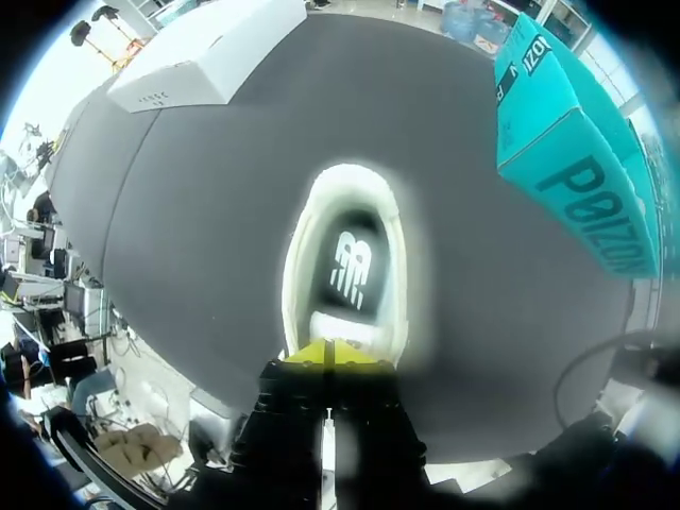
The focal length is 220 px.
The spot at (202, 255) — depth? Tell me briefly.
Seen from the camera, the spot at (202, 255) lies at a depth of 0.238 m.
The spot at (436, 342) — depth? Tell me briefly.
Seen from the camera, the spot at (436, 342) lies at a depth of 0.209 m.
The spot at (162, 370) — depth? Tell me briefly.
Seen from the camera, the spot at (162, 370) lies at a depth of 1.060 m.
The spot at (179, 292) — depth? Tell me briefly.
Seen from the camera, the spot at (179, 292) lies at a depth of 0.240 m.
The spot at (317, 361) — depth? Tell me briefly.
Seen from the camera, the spot at (317, 361) lies at a depth of 0.087 m.
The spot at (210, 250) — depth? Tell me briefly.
Seen from the camera, the spot at (210, 250) lies at a depth of 0.237 m.
